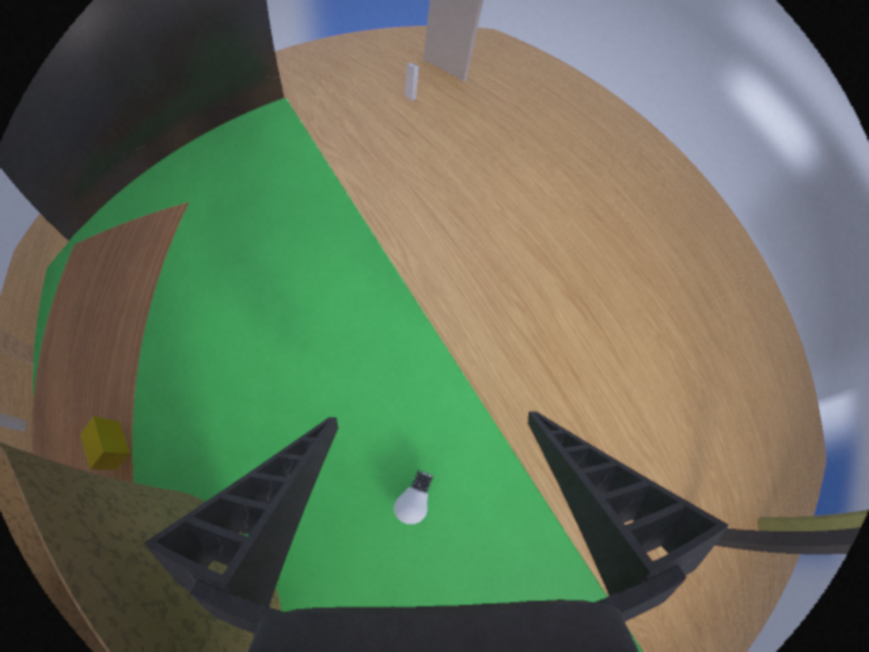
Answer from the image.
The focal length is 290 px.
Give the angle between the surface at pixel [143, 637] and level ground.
83 degrees.
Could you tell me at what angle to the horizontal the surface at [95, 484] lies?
79 degrees.
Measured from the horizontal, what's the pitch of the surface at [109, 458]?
90 degrees.
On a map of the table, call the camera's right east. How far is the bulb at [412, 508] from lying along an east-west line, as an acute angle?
68 degrees.
